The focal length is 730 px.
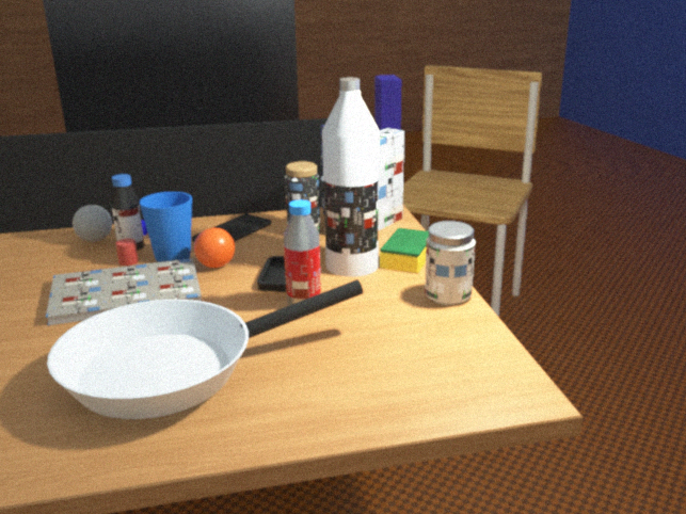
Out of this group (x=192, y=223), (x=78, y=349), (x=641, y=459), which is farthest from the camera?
(x=641, y=459)

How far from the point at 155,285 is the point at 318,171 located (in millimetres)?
728

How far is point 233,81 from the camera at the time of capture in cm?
269.2

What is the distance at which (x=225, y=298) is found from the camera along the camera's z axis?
3.702 feet

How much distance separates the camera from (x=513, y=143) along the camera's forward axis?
2.595 meters

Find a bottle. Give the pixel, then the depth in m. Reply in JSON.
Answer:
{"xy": [301, 254], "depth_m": 1.057}

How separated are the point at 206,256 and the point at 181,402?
392mm

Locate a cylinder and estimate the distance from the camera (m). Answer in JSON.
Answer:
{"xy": [127, 252], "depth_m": 1.235}

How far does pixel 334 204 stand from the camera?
1.150 meters

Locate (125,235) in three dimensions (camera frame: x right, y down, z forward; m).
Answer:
(-0.380, -0.038, 1.289)

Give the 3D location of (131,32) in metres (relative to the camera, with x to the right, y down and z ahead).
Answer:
(-0.731, -0.778, 2.561)

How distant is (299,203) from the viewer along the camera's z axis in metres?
1.055

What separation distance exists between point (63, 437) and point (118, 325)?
0.693 ft

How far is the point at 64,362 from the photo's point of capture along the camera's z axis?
0.915m

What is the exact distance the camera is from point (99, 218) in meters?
1.315

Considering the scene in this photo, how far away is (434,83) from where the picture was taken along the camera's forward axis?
2.634 metres

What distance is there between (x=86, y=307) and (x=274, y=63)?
1.805 meters

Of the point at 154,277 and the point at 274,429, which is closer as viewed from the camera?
the point at 274,429

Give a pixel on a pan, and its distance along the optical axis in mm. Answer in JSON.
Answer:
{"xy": [164, 352], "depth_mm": 976}

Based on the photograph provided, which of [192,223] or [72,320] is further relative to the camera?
[192,223]
